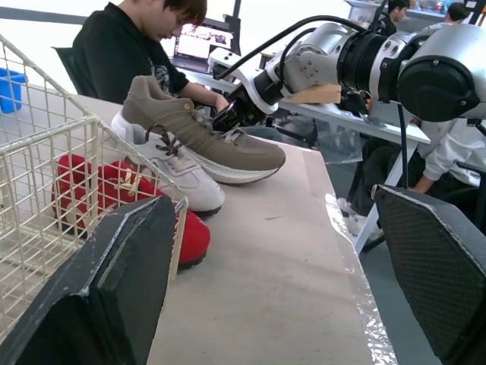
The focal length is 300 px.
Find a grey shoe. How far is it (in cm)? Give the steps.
Location: (233, 157)
Opposite edges: (128, 97), (270, 176)
Size in the image = √((270 - 128)² + (176 - 97)²) = 162 px
True size ≈ 23.2 cm
Distance = focal length × true size / size in the image = 300 × 23.2 / 162 = 43.0 cm
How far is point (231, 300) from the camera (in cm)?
26.7
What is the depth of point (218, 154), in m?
0.427
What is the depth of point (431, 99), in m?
0.273
